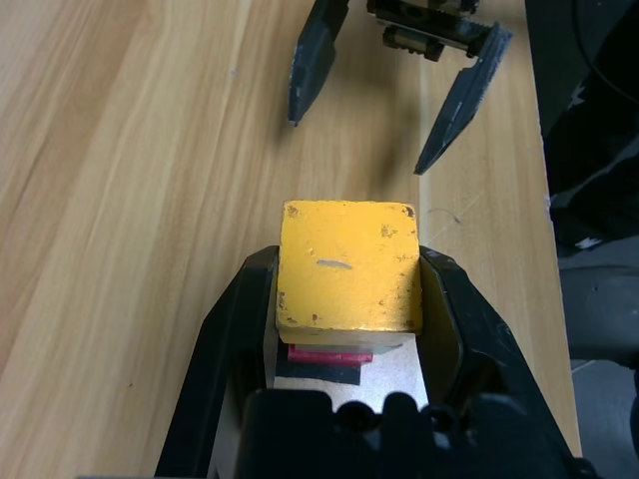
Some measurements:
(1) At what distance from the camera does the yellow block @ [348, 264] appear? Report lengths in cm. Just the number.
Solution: 10.8
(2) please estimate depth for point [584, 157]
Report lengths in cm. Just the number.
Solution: 84.0
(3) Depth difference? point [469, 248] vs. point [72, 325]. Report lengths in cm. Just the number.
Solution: 3.9
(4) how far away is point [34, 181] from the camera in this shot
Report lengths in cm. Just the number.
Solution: 24.6
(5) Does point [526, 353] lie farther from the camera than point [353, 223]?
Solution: Yes.
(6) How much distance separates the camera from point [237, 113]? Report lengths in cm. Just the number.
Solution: 27.9
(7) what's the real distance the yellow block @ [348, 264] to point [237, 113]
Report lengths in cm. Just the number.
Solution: 20.9
